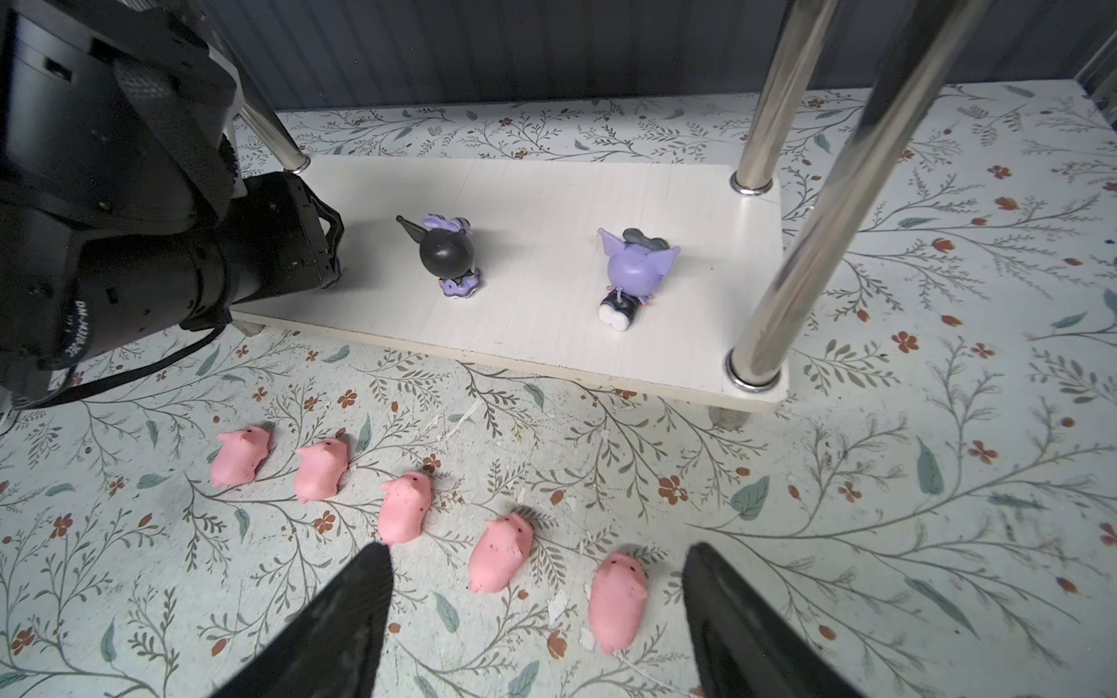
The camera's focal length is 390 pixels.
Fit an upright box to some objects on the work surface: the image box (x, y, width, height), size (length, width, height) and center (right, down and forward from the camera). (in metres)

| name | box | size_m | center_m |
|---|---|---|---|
| pink pig toy | [294, 438, 54, 65] | [0.040, 0.030, 0.027] | [-0.180, 0.089, 0.297] |
| pink pig toy | [211, 426, 59, 60] | [0.040, 0.029, 0.027] | [-0.256, 0.083, 0.311] |

